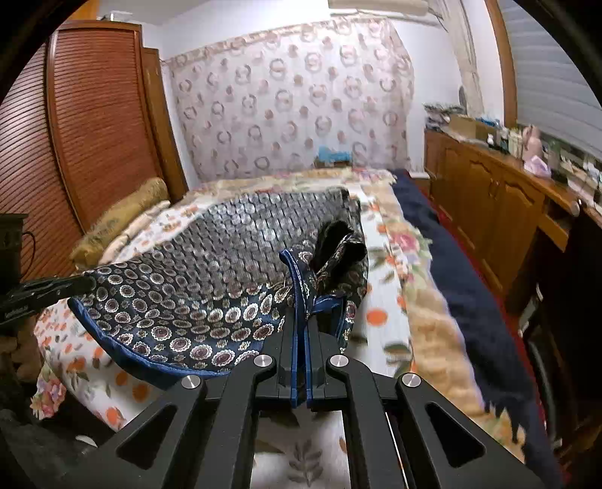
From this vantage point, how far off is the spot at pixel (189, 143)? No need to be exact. The camera is 1.98 metres from the spot at pixel (189, 143).
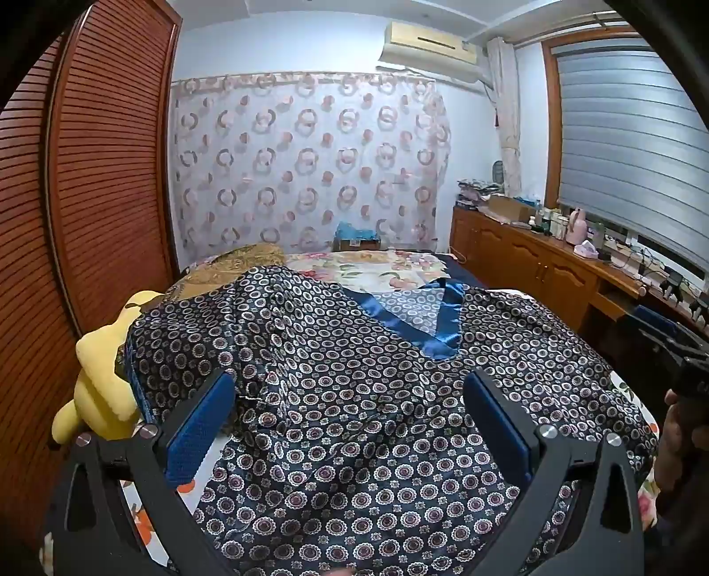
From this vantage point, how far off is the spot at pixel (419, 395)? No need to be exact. The camera is 0.27 metres from the spot at pixel (419, 395).
